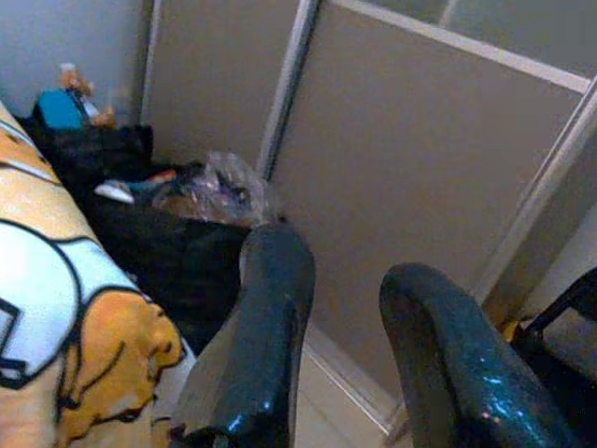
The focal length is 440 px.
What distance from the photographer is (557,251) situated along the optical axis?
82.9 cm

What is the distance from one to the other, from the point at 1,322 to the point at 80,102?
1.13 metres

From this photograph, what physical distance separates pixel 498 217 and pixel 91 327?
0.68 meters

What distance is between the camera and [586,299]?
0.65 metres

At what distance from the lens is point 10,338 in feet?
0.79

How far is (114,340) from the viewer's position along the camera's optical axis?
301 millimetres

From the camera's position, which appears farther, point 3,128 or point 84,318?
point 3,128

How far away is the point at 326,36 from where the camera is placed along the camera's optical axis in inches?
36.26

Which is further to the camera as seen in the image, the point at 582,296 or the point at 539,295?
the point at 539,295

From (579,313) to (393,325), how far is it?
0.73 metres

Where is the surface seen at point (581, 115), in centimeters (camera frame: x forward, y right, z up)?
(64.3, 42.3, 16.1)

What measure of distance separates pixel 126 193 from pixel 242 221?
0.26 m

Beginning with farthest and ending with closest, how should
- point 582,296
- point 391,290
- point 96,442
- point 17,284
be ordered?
point 582,296 → point 96,442 → point 17,284 → point 391,290

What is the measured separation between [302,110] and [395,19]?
281mm

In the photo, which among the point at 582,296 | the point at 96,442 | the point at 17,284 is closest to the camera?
the point at 17,284

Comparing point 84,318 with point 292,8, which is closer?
point 84,318

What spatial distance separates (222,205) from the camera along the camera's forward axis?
1.02 metres

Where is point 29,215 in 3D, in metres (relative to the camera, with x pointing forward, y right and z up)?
(0.296, -0.177, 0.005)

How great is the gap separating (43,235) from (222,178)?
784 mm

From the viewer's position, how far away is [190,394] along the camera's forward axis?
0.06 meters

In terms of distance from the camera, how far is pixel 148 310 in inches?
14.17

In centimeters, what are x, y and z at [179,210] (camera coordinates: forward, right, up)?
(99.6, -26.7, 2.9)

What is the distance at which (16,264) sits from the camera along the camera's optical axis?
0.26 metres
